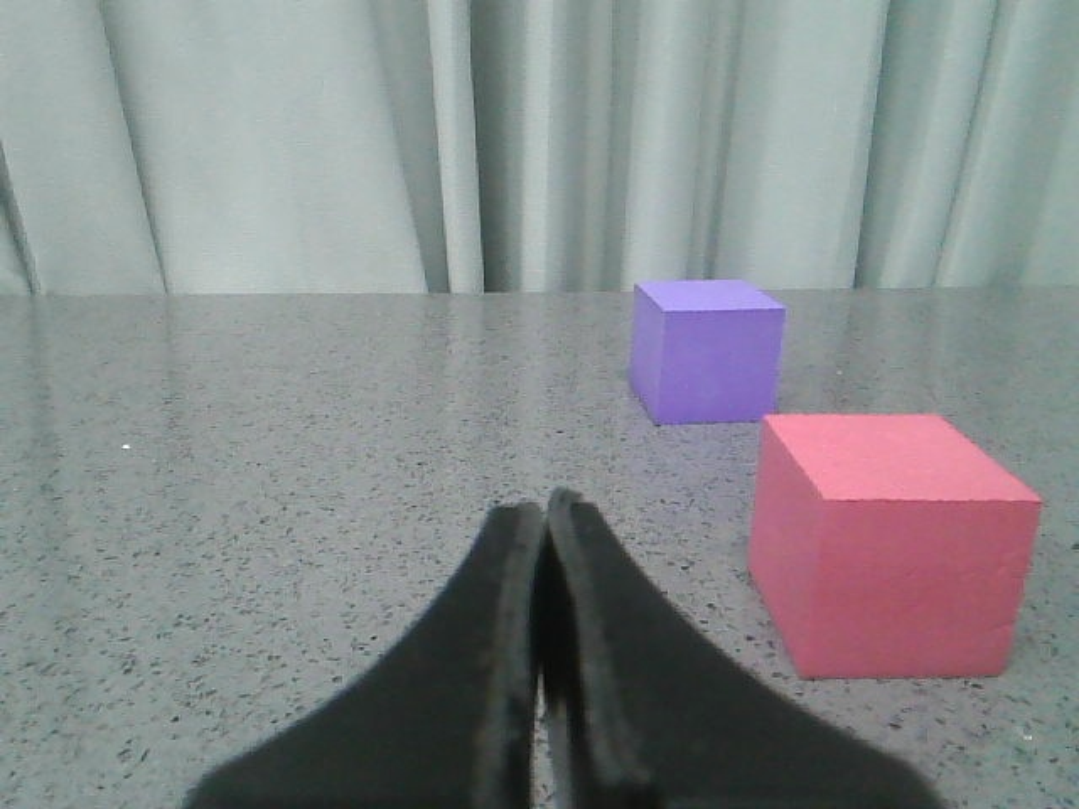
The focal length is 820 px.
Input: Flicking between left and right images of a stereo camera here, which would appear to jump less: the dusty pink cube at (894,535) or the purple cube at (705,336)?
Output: the purple cube
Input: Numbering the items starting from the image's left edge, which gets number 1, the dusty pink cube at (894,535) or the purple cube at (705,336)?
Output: the purple cube
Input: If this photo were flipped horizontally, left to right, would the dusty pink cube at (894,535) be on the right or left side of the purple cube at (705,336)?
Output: left
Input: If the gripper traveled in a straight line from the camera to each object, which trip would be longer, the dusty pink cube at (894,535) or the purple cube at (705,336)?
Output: the purple cube
